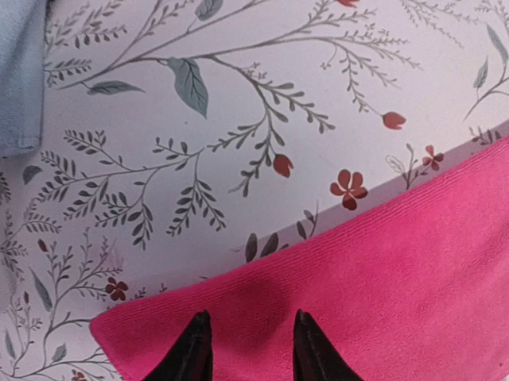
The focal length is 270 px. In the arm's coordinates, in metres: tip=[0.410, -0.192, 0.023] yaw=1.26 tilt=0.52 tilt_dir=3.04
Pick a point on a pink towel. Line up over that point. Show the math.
Pink towel: at (403, 285)
Going straight down, the gripper lands at: (257, 308)
Gap right in the image ≈ 0.066 m
Gap up in the image ≈ 0.008 m
Image right, in the arm's axes = (cos(yaw), sin(yaw)) = (cos(1.26), sin(1.26)) = (0.306, 0.952)
Image up, in the arm's axes = (-sin(yaw), cos(yaw)) = (-0.952, 0.306)
Move = gap right · image right + gap up · image up = 0.066 · (0.306, 0.952) + 0.008 · (-0.952, 0.306) = (0.013, 0.065) m
Target = tip + move = (0.410, -0.192) + (0.013, 0.065) = (0.423, -0.127) m
Distance to move = √(0.013² + 0.065²) = 0.066 m
Lined up before moving (within 0.02 m)? 0.066 ≥ 0.02, so no
